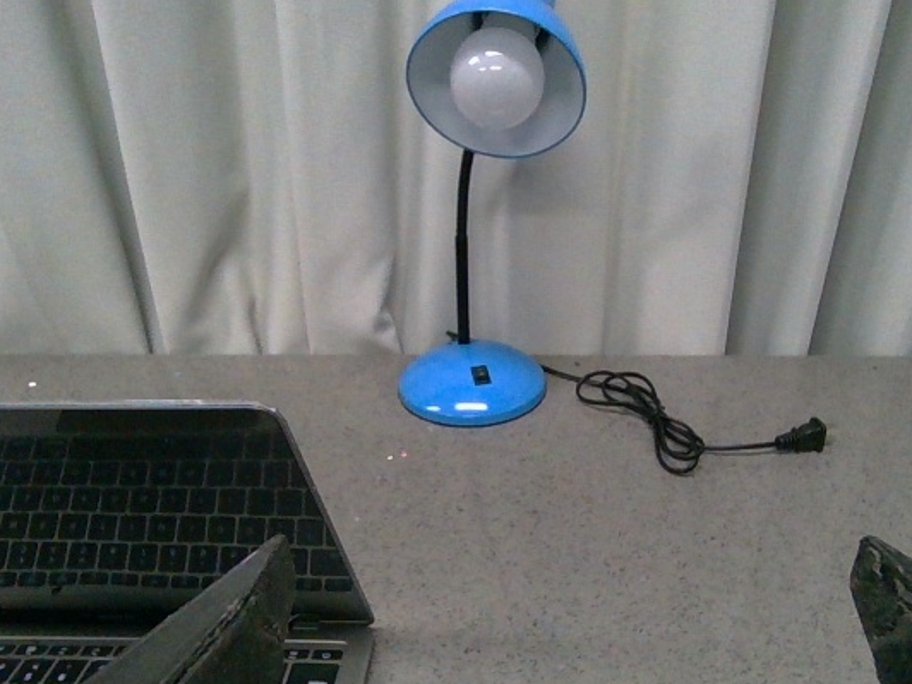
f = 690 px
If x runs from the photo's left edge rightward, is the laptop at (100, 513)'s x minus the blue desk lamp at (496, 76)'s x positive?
No.
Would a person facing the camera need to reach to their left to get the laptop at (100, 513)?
No.
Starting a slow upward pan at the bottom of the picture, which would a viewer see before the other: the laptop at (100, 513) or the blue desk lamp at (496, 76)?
The laptop.
